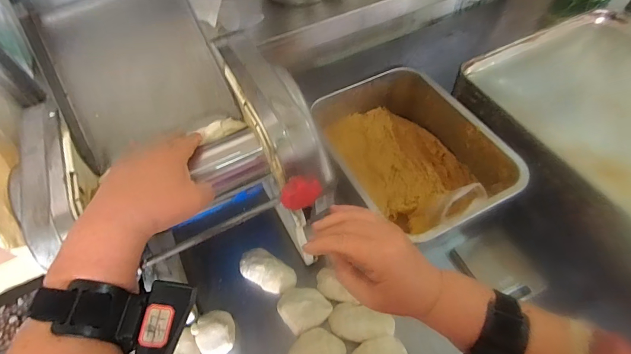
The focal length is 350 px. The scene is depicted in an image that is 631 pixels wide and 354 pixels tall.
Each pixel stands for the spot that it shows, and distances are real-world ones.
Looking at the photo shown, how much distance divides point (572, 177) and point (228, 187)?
1.720ft

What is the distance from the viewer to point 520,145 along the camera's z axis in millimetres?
613

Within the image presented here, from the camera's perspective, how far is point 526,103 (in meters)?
0.65

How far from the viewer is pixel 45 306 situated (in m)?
0.24

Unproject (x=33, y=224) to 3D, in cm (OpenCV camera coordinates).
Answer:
(-25.3, 4.2, 31.4)

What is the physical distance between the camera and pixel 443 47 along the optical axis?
1.00 meters

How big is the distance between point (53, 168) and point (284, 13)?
1.585 feet

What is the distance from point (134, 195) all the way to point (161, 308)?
3.57 inches

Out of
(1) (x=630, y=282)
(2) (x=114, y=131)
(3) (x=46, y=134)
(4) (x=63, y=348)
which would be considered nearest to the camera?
(4) (x=63, y=348)

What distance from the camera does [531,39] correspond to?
72.1cm

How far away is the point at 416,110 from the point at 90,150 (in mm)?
611

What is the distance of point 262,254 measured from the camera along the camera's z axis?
0.64 meters

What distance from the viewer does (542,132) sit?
1.954ft

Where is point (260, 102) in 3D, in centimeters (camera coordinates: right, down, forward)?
(-6.0, -8.2, 38.3)

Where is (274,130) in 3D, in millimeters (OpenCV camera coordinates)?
(-42, -48, 363)

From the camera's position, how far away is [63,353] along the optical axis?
8.82 inches

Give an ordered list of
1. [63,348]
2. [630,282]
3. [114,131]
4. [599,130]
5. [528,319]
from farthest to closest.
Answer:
[599,130], [630,282], [114,131], [528,319], [63,348]

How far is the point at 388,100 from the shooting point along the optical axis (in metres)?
0.79

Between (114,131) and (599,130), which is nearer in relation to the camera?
(114,131)

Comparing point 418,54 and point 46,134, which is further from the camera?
point 418,54

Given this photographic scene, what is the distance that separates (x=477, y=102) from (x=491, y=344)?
47.7 centimetres

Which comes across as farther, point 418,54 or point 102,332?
point 418,54

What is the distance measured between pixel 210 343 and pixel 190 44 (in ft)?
1.43
